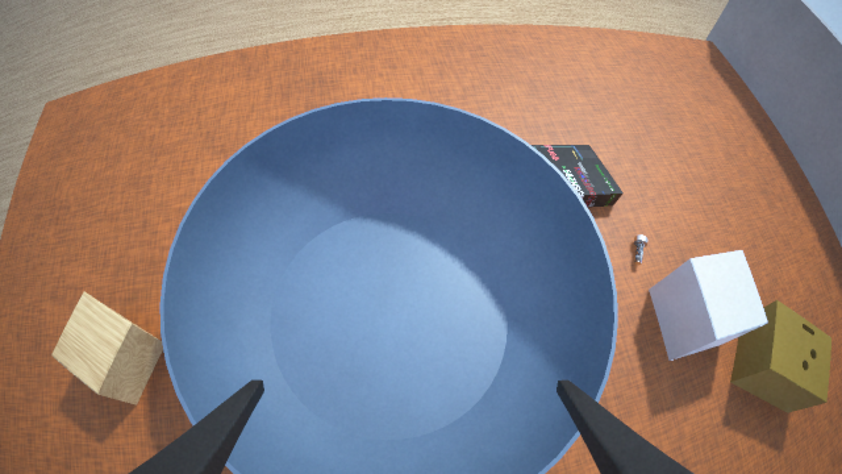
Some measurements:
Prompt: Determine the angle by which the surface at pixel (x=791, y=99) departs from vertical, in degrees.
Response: 0 degrees

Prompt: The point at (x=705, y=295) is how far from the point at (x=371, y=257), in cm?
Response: 22.7 centimeters

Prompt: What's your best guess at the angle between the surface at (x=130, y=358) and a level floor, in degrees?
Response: 90 degrees

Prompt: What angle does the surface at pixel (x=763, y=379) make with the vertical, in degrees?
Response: 0 degrees

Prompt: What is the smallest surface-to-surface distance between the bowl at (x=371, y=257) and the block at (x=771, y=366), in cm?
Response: 15.6 centimeters

